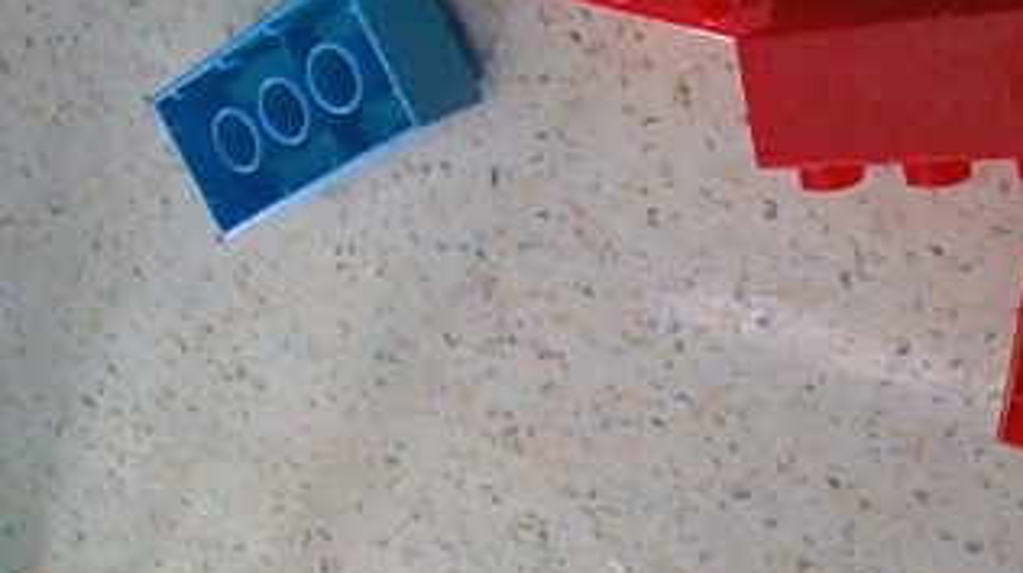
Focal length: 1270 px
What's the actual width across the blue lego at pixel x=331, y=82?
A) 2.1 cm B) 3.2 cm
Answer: B
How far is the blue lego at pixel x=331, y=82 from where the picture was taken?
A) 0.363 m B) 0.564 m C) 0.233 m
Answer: C
